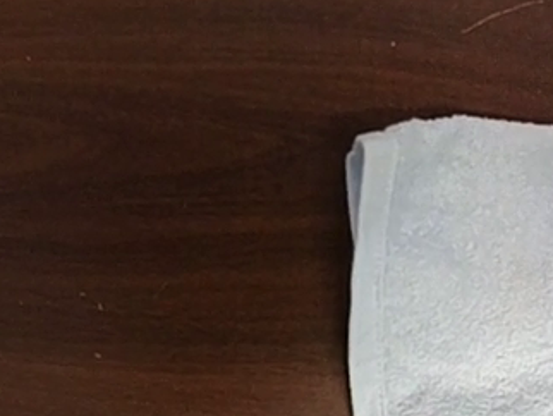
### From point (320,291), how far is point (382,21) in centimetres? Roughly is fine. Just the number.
13

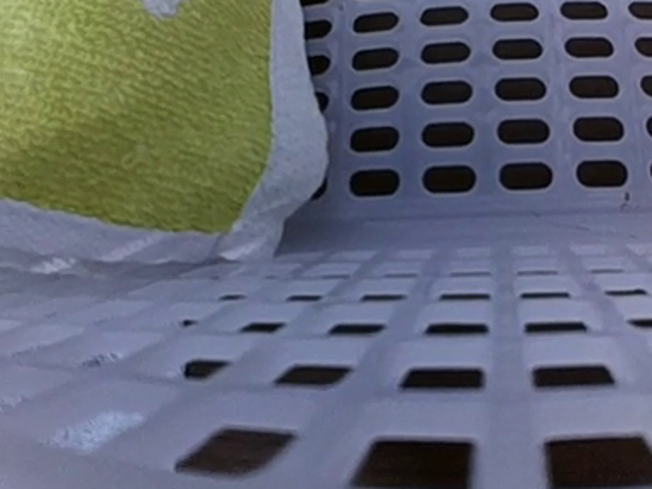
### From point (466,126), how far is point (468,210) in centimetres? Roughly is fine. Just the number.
2

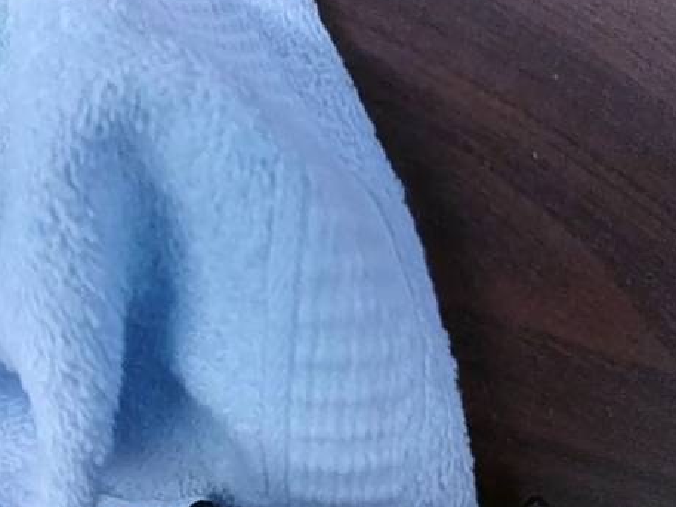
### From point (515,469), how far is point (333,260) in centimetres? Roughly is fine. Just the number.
6

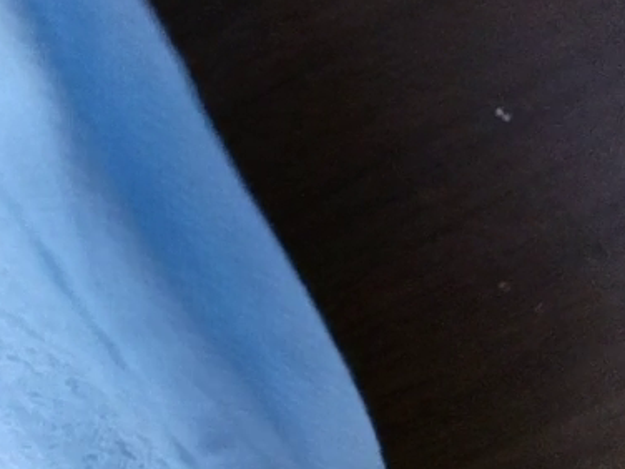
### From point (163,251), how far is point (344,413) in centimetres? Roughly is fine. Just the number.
4

